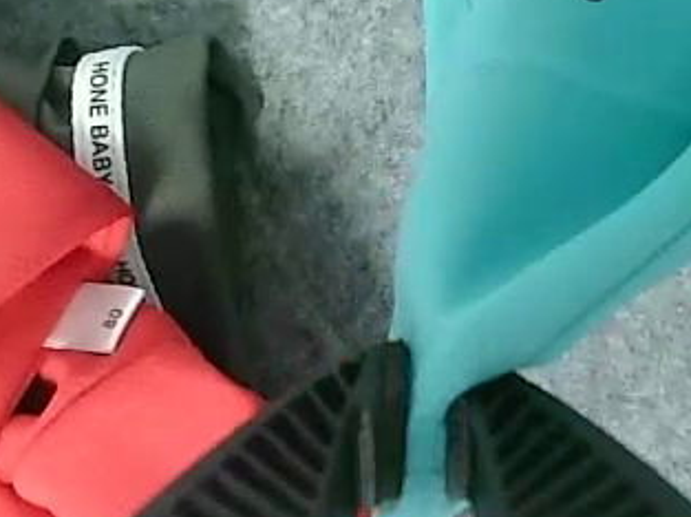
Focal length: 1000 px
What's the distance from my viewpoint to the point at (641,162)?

5.9 inches

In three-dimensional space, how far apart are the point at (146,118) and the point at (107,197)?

0.7 inches

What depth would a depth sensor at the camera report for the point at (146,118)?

7.1 inches

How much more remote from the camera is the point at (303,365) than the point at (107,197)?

2.1 inches

